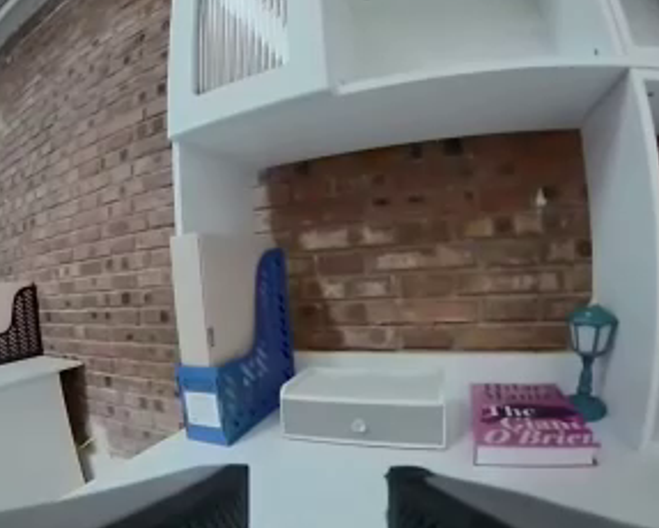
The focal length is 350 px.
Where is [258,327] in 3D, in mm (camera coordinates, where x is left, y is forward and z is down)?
(129, 610, 114)

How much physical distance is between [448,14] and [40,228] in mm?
1607

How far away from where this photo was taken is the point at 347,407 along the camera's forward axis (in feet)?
1.51

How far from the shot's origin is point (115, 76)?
3.415 feet

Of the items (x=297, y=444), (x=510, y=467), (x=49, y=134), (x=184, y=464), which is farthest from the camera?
(x=49, y=134)

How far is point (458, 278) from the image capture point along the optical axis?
716mm

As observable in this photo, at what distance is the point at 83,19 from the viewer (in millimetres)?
1129

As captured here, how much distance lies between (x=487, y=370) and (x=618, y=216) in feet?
1.16

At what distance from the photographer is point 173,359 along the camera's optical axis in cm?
96.6

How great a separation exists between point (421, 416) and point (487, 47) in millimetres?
700

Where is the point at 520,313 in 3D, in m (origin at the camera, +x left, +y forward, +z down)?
(-0.403, 0.675, 0.100)

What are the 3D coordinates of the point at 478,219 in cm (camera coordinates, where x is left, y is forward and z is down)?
(-31.5, 70.2, -9.7)

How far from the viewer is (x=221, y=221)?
2.209ft

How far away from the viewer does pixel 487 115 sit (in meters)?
0.55

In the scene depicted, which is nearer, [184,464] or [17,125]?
[184,464]

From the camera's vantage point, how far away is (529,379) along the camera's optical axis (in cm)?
57.8

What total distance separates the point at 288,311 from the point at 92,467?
125.2 centimetres

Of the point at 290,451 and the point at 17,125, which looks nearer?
the point at 290,451

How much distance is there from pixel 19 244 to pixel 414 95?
5.682 ft

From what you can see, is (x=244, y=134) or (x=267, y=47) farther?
(x=244, y=134)

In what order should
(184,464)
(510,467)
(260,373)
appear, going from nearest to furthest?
(510,467)
(184,464)
(260,373)

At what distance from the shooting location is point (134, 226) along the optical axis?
100.7 centimetres

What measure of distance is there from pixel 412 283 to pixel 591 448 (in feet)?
1.55
